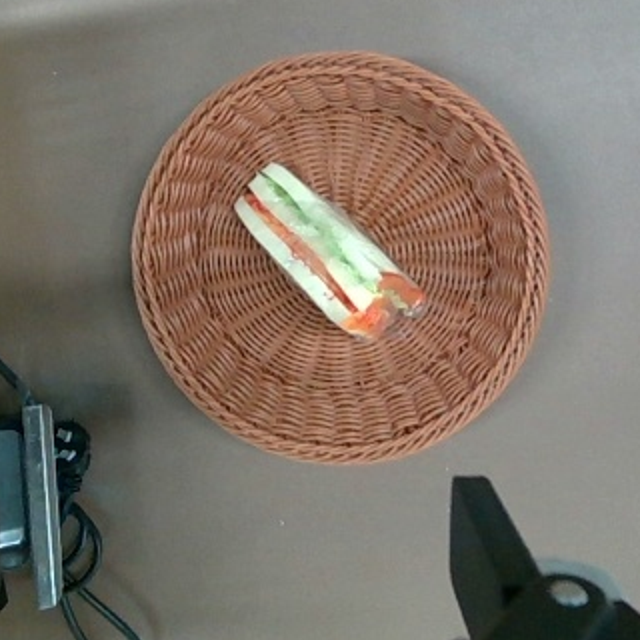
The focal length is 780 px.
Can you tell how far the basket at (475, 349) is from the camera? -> About 56.9 centimetres
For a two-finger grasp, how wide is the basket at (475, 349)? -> About 29.5 centimetres
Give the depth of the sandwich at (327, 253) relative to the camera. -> About 49.7 centimetres
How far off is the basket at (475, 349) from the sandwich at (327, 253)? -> About 14.9 centimetres
